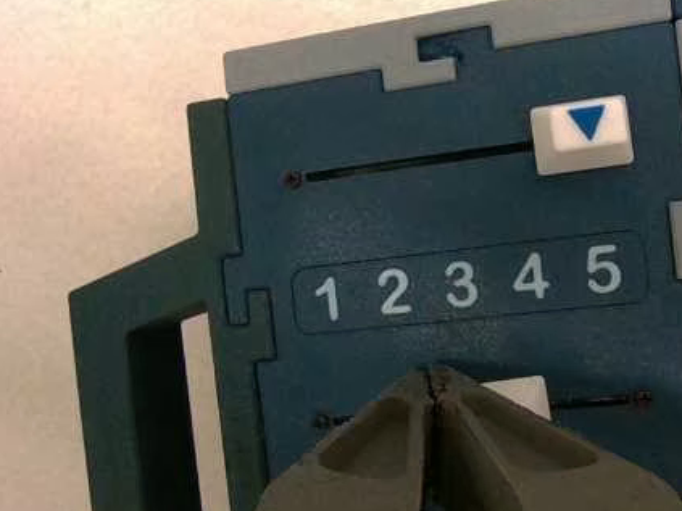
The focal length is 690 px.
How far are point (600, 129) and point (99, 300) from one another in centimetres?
12.1

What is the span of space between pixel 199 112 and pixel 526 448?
4.33 inches

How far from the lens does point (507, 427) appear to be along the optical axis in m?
0.102

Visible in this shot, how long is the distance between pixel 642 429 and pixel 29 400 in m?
0.230

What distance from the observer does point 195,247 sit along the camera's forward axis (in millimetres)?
164

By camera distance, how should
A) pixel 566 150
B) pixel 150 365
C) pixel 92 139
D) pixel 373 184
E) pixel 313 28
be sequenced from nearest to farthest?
pixel 566 150 → pixel 373 184 → pixel 150 365 → pixel 313 28 → pixel 92 139

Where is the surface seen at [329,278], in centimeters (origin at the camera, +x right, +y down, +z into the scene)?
(-0.2, 0.5, 15.5)

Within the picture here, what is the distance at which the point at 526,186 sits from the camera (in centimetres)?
14.3

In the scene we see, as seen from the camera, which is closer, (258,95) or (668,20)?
(668,20)

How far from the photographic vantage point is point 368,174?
0.501ft

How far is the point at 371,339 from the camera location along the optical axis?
152 millimetres

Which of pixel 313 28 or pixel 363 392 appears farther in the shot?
pixel 313 28

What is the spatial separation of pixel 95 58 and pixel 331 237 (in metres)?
0.161

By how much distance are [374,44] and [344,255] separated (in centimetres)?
4.7

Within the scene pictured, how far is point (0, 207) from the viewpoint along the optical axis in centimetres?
27.8

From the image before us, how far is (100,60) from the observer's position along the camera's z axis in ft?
0.878

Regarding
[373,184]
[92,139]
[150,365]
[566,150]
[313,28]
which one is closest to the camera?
[566,150]

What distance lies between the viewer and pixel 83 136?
0.269m

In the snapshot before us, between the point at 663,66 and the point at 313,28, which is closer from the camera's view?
the point at 663,66

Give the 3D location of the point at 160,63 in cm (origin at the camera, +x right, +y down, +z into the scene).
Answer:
(-6.7, -7.1, 26.1)

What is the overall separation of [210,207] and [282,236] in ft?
0.063

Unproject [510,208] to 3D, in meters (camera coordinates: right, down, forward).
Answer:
(0.036, -0.010, 0.144)

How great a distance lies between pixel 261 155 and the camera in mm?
159
